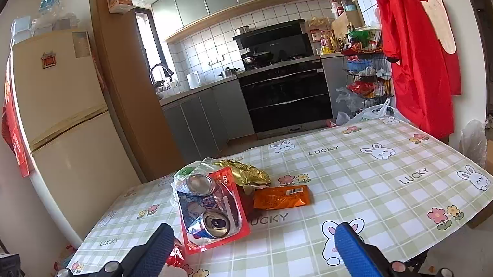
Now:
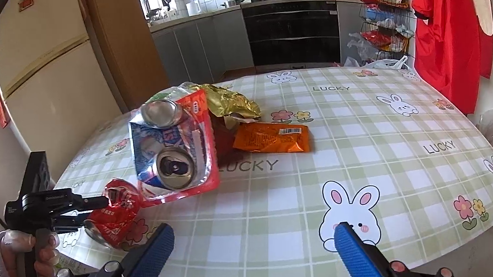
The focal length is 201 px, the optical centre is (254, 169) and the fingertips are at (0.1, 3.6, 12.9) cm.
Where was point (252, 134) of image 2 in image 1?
[266, 196]
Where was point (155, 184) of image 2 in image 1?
[203, 235]
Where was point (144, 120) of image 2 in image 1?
[189, 190]
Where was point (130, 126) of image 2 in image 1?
[177, 194]
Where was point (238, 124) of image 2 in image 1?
[254, 190]
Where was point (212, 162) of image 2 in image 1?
[243, 218]
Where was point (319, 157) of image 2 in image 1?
[317, 206]
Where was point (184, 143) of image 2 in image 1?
[219, 206]
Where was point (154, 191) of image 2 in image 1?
[197, 242]
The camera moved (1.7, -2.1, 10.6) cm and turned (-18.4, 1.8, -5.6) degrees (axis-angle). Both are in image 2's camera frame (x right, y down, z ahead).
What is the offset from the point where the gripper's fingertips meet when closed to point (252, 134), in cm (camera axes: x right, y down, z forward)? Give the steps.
Same point in image 1: (266, 196)
Lens distortion: small
Corrected for the turn = (266, 196) rotated by (18.4, -1.8, 5.6) degrees = (260, 132)
Shift in x = 260 - 252 = 8 px, too small to triangulate
Depth: about 32.5 cm
Right of the camera: about -0.4 cm
Down from the camera: about -5.8 cm
From the fingertips = (right, down, depth) - fingertips = (-0.4, -5.8, 32.5) - (0.1, 3.6, 12.9) = (-0.5, -9.4, 19.6) cm
Would closing now pinch that exact spot? no
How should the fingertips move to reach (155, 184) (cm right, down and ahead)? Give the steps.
Same point in image 1: (203, 235)
Lens distortion: too large to triangulate
Depth: about 21.5 cm
Right of the camera: about -11.6 cm
Down from the camera: about 1.8 cm
From the fingertips = (right, down, depth) - fingertips = (-11.6, 1.8, 21.5) - (0.1, 3.6, 12.9) = (-11.7, -1.8, 8.6) cm
Would closing now pinch that exact spot? no
